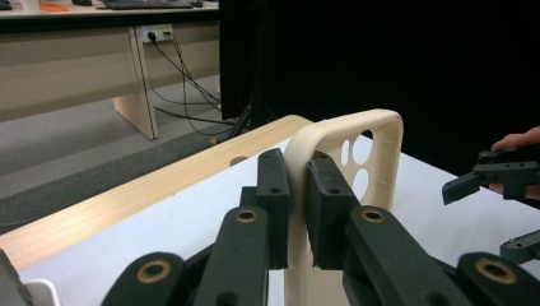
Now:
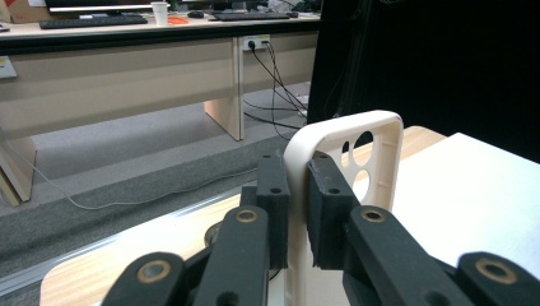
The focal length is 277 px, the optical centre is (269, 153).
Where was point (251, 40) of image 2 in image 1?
[150, 31]
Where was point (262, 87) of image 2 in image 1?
[172, 81]
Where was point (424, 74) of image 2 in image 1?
[321, 63]
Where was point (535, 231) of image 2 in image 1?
hidden
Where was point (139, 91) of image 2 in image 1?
[13, 91]
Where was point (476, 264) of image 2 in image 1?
on the gripper
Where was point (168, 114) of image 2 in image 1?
[71, 115]
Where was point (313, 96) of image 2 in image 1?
[224, 89]
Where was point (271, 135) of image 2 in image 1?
[188, 131]
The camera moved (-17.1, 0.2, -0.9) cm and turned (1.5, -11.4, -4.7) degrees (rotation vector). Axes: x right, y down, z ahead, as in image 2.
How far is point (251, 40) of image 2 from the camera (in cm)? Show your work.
In image 1: (150, 31)
Lens distortion: small
Without the rotation = (150, 31) rotated by (-1.5, 11.4, 4.7) degrees = (221, 40)
Parallax in x = 221 - 251 = -30 px
Pixels from centre = 221 - 269 = -48 px
Depth = (focal length · move right - pixels from centre · move ahead) / parallax = (277 · (-17.1) - (-48) · (-0.9)) / (-30) = (-4736.7 - 43.2) / (-30) = -4779.9 / (-30) = 159.3 cm
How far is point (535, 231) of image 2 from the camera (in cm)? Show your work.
In image 1: hidden, so can't triangulate
Depth ≈ 39.0 cm
